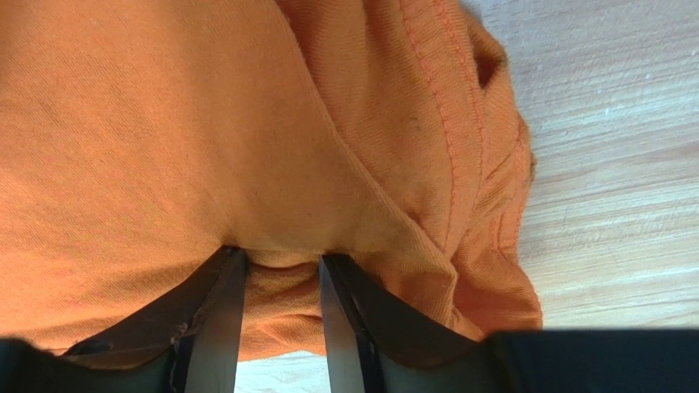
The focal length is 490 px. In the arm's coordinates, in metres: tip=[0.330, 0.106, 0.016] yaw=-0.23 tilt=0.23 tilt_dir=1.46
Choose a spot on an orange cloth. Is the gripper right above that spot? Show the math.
Orange cloth: at (115, 97)
Going straight down, the gripper lands at: (278, 252)
Gap right in the picture: about -0.038 m
Gap up in the picture: about 0.053 m
Picture right, in the arm's axes = (cos(yaw), sin(yaw)) = (cos(-0.23), sin(-0.23)) = (0.974, -0.228)
Picture up, in the arm's axes = (-sin(yaw), cos(yaw)) = (0.228, 0.974)
Move = gap right * picture right + gap up * picture up = -0.038 * (0.974, -0.228) + 0.053 * (0.228, 0.974) = (-0.025, 0.060) m
Goal = tip + move = (0.330, 0.106) + (-0.025, 0.060) = (0.305, 0.166) m
Length of the move = sqrt((-0.025)^2 + 0.060^2) = 0.065 m
Lined up (within 0.02 m)? 0.065 >= 0.02, so no
